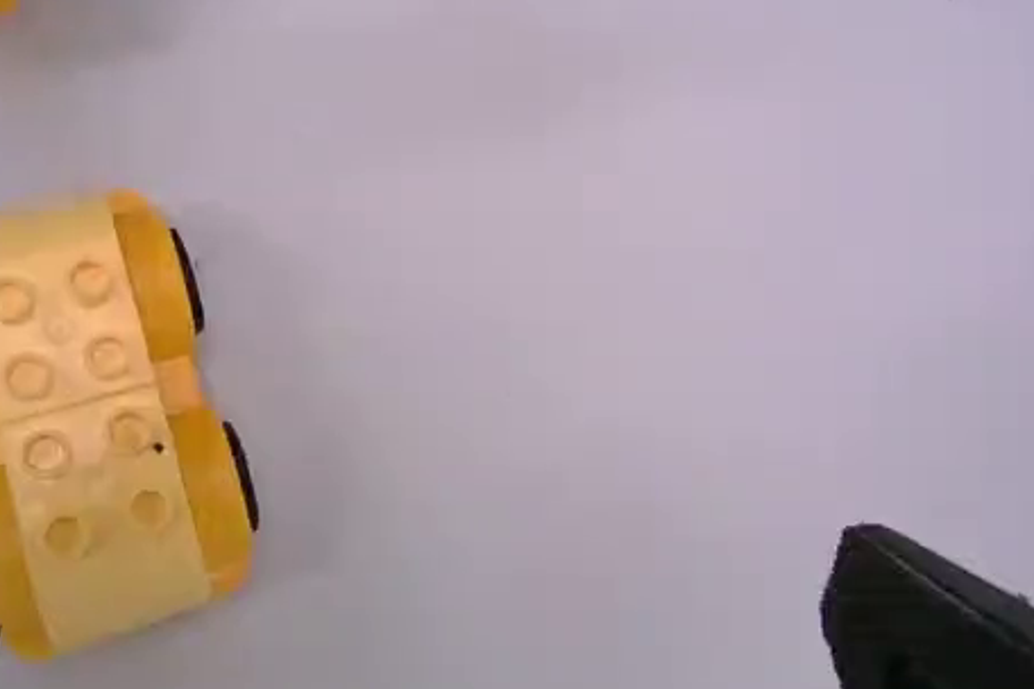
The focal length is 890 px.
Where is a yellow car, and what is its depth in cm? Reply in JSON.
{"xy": [51, 320], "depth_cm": 17.9}
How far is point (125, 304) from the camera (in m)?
0.185
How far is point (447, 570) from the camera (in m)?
0.230
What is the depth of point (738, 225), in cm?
28.0
